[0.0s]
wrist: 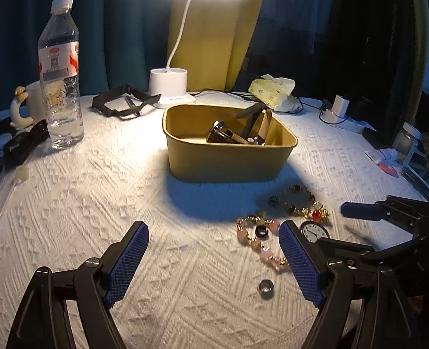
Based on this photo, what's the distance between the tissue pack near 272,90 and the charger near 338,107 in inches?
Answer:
8.5 in
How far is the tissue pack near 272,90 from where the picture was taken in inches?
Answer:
17.6 in
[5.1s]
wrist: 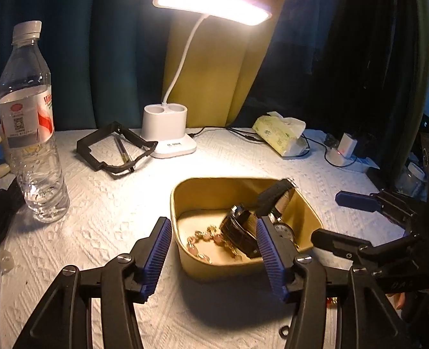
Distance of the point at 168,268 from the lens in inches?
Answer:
7.2 in
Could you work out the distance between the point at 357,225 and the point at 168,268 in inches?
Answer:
12.9 in
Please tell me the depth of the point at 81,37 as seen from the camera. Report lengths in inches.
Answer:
9.4 in
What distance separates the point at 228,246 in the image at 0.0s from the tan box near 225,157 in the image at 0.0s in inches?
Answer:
3.5 in
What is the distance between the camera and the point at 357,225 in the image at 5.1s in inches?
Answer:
11.2 in
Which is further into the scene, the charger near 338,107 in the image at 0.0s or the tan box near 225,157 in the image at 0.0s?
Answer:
the charger
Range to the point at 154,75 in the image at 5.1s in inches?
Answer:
15.1 in
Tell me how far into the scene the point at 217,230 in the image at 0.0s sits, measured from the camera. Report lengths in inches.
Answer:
7.0 in
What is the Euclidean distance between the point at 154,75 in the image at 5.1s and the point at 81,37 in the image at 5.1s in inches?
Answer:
7.5 in
